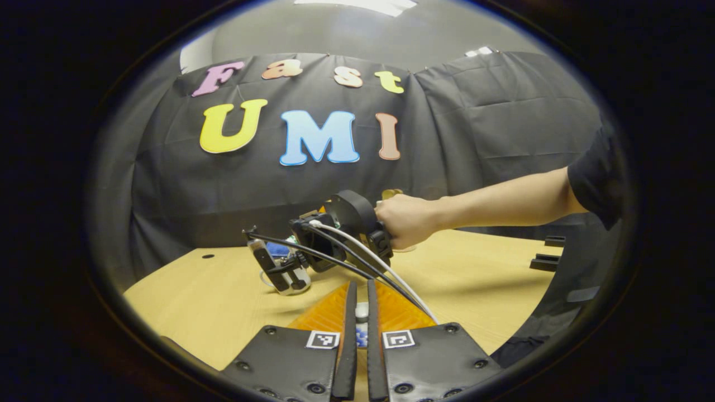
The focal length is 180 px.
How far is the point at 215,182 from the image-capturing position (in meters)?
0.621

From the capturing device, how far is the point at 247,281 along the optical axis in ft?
1.210

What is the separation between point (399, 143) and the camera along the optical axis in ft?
3.310

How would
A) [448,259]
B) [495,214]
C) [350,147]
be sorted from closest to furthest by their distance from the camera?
[495,214], [448,259], [350,147]

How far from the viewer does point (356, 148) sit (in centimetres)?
89.7

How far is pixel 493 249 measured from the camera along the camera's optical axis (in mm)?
446

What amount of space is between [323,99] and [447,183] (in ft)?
3.031

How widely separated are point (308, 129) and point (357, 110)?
1.078 ft

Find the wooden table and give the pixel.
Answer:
(212, 296)

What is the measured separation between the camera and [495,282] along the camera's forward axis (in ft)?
0.872

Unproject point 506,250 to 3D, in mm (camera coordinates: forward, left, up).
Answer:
(405, -473, -161)

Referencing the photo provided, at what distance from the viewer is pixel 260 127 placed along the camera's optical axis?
699mm

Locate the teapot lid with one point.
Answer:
(362, 310)

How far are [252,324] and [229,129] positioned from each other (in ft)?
2.980

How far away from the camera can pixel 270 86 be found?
698 millimetres

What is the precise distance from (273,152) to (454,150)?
994 mm

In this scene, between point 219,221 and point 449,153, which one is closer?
point 219,221

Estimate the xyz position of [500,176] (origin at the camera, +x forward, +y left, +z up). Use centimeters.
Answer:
(68.5, -72.5, 17.5)

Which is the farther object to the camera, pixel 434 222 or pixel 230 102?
pixel 230 102
